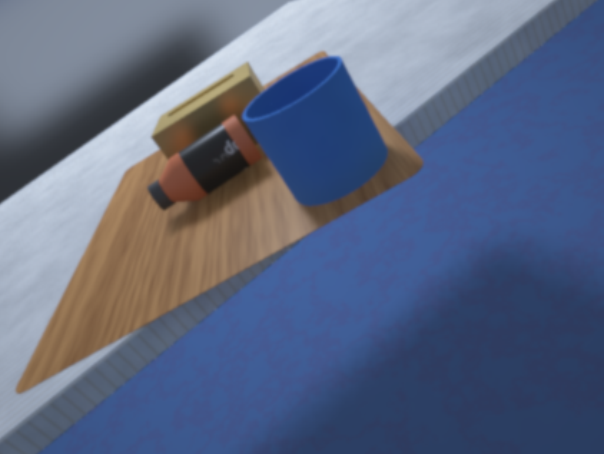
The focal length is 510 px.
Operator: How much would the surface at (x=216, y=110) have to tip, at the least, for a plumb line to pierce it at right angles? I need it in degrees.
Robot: Approximately 90°
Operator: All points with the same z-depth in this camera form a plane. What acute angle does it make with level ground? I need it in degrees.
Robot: Approximately 62°
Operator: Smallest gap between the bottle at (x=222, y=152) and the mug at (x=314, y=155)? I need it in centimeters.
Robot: Approximately 4.4 cm
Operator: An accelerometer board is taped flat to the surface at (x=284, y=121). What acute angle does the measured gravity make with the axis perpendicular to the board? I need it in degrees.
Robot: Approximately 90°
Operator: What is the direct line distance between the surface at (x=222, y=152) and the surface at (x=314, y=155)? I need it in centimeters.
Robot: Approximately 16.4 cm
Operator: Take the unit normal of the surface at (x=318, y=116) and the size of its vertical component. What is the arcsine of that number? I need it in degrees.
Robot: Approximately 0°
